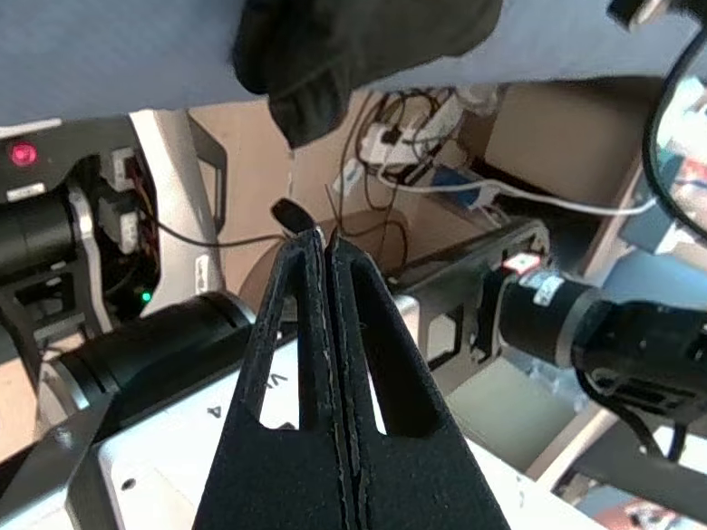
* **the spot at column 159, row 432 camera depth:** 0.36 m
* **the spot at column 205, row 33-to-spot at column 144, row 390 depth gap:** 0.07 m
* **the spot at column 652, row 52 z distance from camera:** 0.85 m
* **the spot at column 199, row 159 depth estimate:** 0.81 m
* **depth reading for the spot at column 644, row 268:** 1.61 m
* **the spot at column 457, row 126 distance to camera:** 1.63 m
* **direct distance the spot at column 144, row 390–the spot at column 644, row 268:** 1.50 m
* **est. distance the spot at column 159, row 432 to the spot at column 205, row 33:** 0.24 m
